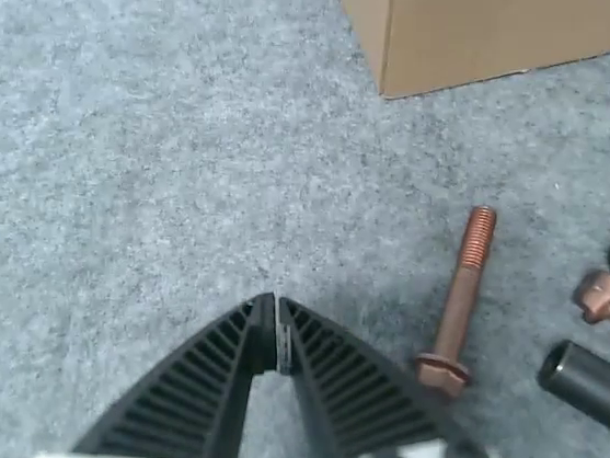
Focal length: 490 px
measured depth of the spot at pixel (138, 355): 177 millimeters
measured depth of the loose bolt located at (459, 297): 171 millimeters
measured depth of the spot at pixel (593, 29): 211 millimeters
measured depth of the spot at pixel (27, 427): 169 millimeters
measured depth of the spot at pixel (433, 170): 206 millimeters
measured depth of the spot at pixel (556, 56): 221 millimeters
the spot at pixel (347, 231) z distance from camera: 195 millimeters
